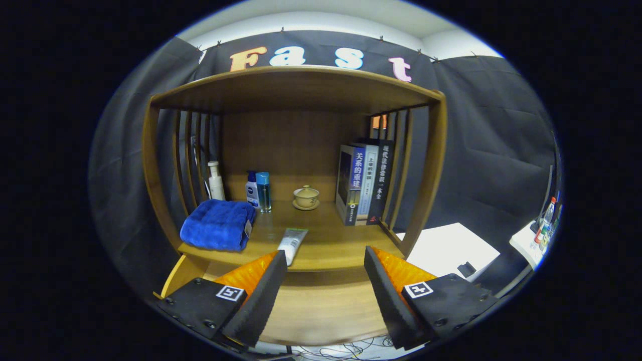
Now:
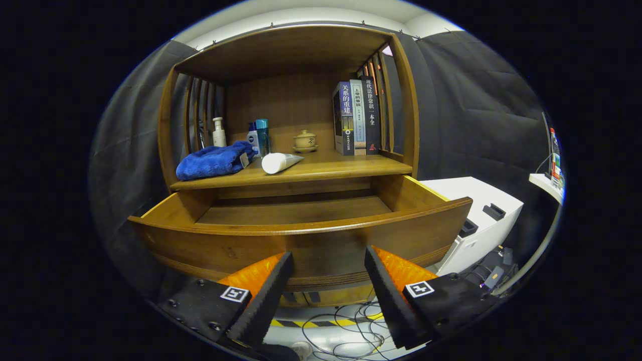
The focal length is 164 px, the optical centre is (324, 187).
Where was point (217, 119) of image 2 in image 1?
[213, 165]
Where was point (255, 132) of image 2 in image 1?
[254, 184]
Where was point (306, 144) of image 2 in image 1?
[307, 204]
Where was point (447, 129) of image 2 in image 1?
[446, 168]
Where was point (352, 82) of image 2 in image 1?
[368, 149]
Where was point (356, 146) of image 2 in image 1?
[358, 218]
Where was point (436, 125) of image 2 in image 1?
hidden
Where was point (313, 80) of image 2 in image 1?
[321, 123]
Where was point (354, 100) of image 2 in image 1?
[365, 172]
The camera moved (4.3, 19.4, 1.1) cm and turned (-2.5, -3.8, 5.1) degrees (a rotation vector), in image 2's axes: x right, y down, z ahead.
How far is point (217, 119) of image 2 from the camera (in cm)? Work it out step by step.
Same point in image 1: (213, 165)
Lens distortion: too large to triangulate
Depth ~ 41.9 cm
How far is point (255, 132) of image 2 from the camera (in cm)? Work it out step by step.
Same point in image 1: (254, 184)
Lens distortion: too large to triangulate
Depth ~ 48.3 cm
